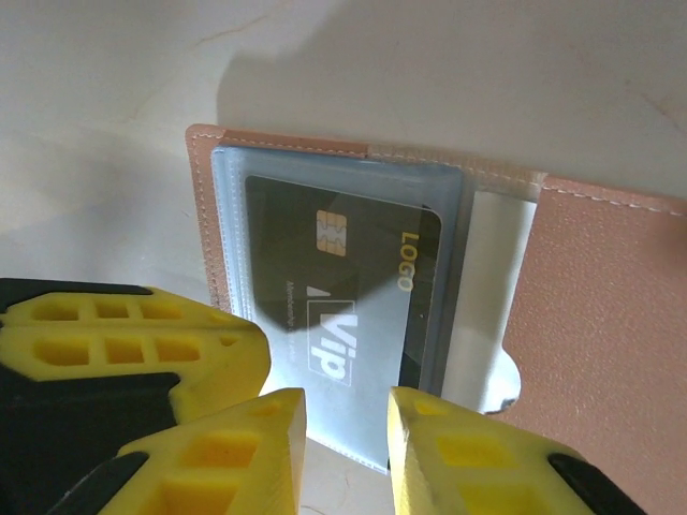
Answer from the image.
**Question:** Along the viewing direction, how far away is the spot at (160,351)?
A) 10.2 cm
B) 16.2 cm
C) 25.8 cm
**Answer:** A

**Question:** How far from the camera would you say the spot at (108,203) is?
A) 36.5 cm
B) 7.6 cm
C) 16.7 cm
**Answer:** C

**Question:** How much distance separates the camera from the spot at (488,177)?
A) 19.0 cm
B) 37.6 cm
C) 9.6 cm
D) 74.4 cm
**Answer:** C

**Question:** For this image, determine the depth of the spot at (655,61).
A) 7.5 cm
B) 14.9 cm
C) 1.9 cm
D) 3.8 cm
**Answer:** A

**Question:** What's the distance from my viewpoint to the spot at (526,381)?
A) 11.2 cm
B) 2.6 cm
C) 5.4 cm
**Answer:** A

